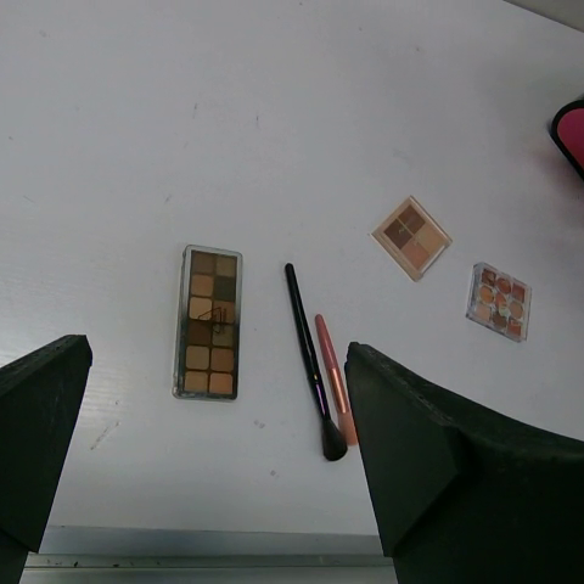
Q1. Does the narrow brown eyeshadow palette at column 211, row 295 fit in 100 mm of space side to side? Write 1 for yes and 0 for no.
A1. 1

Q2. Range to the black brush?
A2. About 403 mm

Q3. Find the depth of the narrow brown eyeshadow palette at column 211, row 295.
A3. About 409 mm

